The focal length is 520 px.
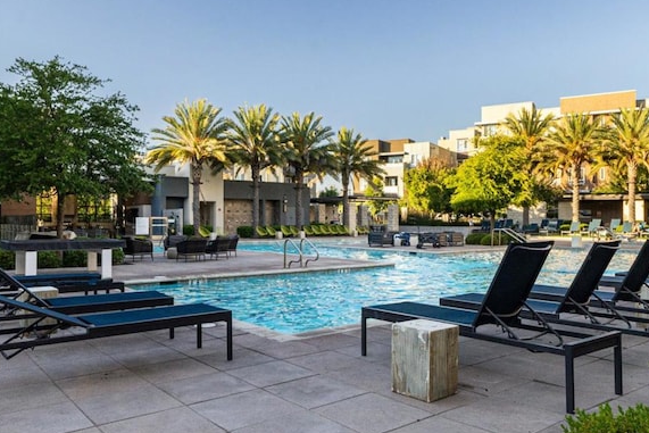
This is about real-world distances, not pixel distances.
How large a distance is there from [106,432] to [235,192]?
39.7m

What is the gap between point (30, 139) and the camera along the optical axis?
14.5 metres

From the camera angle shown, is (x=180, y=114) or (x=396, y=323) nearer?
(x=396, y=323)

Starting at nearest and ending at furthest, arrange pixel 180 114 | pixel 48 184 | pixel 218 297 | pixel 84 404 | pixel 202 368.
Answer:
pixel 84 404 < pixel 202 368 < pixel 218 297 < pixel 48 184 < pixel 180 114

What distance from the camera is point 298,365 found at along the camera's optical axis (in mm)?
5099

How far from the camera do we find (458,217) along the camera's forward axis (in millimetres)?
50097

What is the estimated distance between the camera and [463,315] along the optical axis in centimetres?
502

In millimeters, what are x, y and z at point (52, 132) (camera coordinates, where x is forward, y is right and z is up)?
(14947, -7826, 2423)

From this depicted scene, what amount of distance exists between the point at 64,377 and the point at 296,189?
37.6 meters

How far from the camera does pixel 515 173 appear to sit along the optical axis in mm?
26926

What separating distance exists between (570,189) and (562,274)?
4180cm

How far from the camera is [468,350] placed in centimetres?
572

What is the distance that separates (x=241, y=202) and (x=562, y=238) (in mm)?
24547

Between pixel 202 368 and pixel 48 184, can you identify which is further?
pixel 48 184

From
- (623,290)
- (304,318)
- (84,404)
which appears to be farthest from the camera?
(304,318)

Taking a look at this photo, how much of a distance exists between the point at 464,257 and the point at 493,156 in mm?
7045

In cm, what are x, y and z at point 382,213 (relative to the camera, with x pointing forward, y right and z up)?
(5638, 626, 37)

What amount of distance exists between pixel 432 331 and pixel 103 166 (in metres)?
14.7

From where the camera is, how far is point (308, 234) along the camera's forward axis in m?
40.9

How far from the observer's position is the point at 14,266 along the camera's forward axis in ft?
49.5

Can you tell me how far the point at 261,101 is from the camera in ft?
125

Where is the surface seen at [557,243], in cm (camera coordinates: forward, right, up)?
(3027, 1347, -158)
